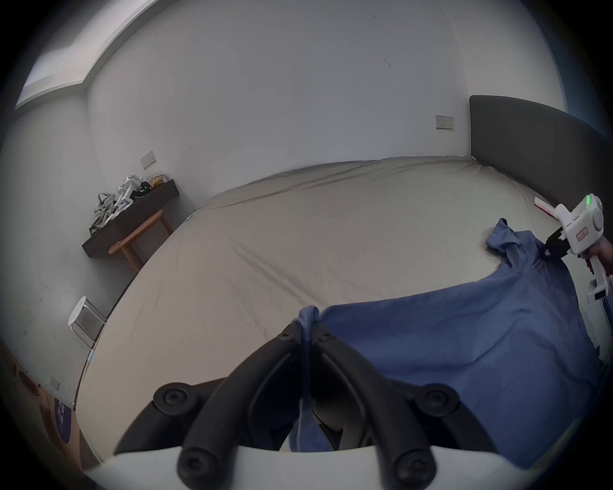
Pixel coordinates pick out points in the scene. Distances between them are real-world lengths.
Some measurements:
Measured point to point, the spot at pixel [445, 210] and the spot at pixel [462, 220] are 3 inches apart.
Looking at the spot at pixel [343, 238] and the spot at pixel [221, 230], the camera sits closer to the spot at pixel [343, 238].
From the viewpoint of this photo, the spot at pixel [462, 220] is 15 inches away.
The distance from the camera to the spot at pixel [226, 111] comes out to 33 inches.
